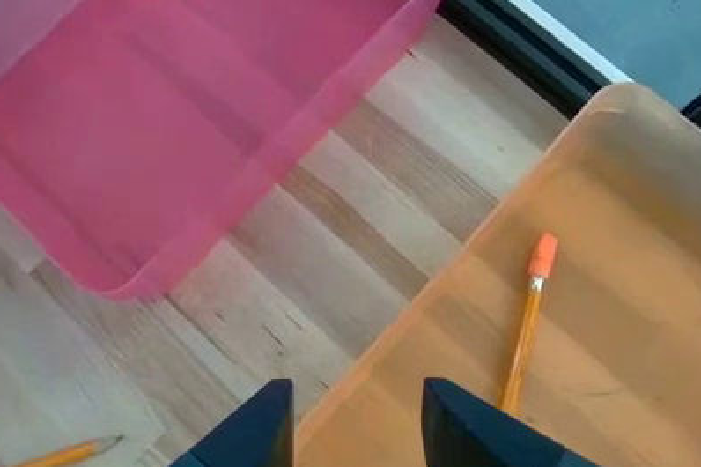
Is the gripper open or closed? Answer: It is open.
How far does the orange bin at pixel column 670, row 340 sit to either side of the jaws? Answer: Right by 18.2 centimetres
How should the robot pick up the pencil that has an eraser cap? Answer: Grip it gently around the middle of its wooden shaft so it doesn't slip or snap.
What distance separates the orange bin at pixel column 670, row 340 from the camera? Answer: 30.5 centimetres
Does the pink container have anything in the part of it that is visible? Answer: No, the visible part of the pink container is empty.
